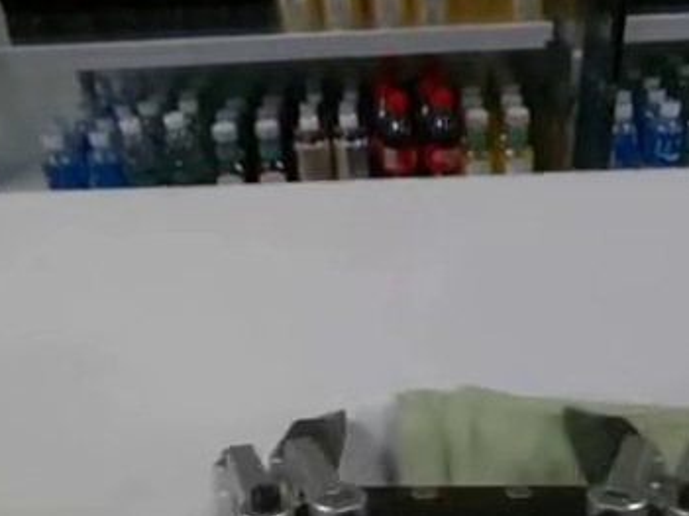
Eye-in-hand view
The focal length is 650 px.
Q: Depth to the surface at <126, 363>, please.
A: 27.2 cm
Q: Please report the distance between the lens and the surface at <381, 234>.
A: 34.0 cm
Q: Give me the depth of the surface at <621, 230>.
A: 32.2 cm
